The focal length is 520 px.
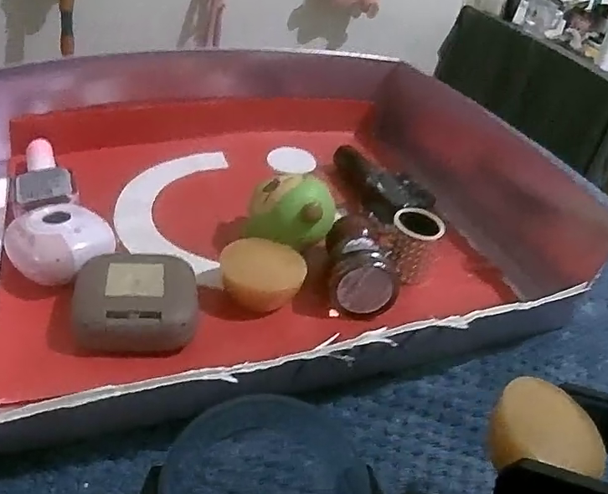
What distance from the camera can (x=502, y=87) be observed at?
1.384 meters

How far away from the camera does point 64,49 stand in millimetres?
1053

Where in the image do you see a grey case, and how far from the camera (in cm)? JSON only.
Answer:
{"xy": [133, 306], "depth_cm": 17.6}

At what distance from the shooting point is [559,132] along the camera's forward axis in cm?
120.7

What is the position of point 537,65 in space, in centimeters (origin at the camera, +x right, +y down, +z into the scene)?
(63.2, -51.8, 125.5)

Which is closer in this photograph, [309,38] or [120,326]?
[120,326]

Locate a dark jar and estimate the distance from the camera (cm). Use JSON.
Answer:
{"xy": [363, 273], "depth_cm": 21.4}

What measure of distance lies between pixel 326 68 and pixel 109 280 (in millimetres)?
234

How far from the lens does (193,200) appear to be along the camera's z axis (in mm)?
284

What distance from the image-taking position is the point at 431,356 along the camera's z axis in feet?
0.672

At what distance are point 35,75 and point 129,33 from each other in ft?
3.606

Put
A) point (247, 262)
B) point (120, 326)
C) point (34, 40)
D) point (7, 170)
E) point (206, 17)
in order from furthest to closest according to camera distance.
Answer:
point (206, 17) → point (34, 40) → point (7, 170) → point (247, 262) → point (120, 326)

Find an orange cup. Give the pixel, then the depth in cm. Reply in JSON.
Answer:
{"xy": [263, 273], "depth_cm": 21.3}

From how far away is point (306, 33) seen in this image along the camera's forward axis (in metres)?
1.408

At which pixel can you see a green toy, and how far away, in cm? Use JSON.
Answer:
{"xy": [292, 210], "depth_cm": 23.0}

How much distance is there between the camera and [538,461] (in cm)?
10.9

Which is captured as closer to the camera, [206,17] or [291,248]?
[291,248]

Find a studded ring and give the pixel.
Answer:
[418,244]

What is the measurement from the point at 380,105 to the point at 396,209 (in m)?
0.137

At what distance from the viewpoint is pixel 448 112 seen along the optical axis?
1.096 feet

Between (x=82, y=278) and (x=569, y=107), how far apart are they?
129.9 centimetres

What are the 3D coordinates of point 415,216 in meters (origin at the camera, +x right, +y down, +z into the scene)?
(0.056, -0.016, 0.256)

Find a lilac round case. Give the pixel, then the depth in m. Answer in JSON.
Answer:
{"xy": [54, 239], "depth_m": 0.198}
